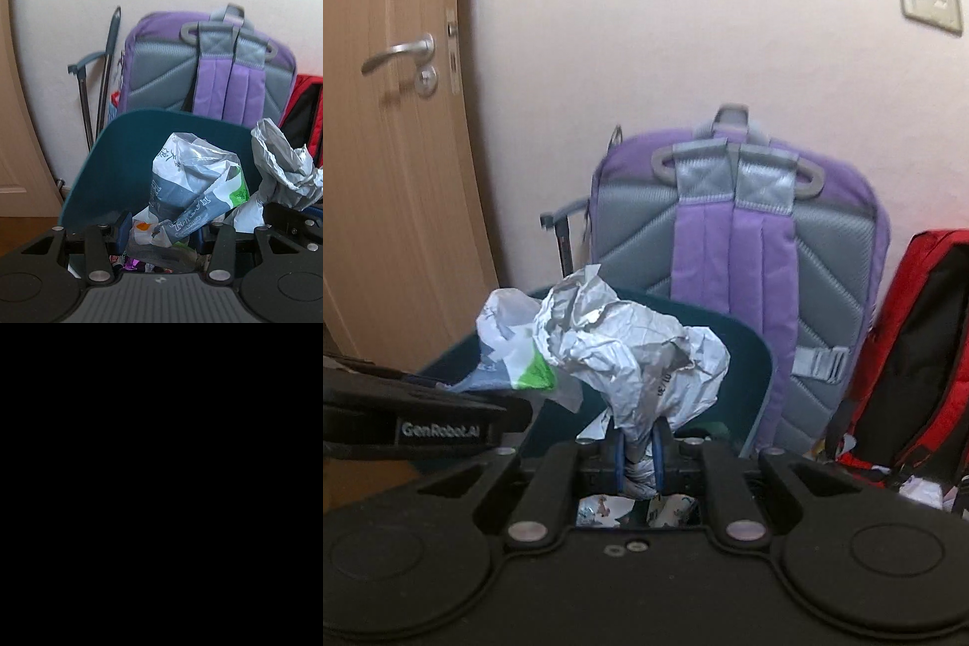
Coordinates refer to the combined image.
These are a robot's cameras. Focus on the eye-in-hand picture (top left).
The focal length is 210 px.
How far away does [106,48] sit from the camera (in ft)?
1.321

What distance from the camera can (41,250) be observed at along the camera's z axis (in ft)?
0.242

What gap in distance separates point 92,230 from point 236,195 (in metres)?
0.084

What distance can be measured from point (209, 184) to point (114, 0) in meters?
0.447

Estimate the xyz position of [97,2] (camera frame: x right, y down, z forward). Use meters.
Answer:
(-0.141, -0.356, 0.340)

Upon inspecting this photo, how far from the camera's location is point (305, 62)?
15.10 inches

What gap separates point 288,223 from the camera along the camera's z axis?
11.7cm

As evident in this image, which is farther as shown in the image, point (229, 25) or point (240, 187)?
point (229, 25)

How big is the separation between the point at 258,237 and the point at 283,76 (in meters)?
0.308

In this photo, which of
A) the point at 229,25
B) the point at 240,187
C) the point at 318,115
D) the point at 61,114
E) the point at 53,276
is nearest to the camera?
the point at 53,276

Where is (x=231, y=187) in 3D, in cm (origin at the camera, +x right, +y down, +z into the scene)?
(4.2, 1.5, 11.6)

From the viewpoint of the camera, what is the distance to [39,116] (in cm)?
57.0

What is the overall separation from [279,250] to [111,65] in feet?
1.565

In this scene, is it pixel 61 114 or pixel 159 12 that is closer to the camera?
pixel 159 12

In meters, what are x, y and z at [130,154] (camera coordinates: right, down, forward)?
(-0.045, -0.010, 0.291)

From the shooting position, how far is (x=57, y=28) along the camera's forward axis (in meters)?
0.377

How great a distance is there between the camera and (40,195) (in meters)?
0.706

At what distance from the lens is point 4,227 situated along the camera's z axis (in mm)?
738

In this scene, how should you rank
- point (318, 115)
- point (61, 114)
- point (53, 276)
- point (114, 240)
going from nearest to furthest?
point (53, 276), point (114, 240), point (318, 115), point (61, 114)

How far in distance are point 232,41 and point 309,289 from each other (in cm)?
29.5

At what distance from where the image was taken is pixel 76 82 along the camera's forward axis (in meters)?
0.493

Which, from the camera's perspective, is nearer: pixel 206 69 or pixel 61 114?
pixel 206 69

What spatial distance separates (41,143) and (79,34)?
0.424 metres
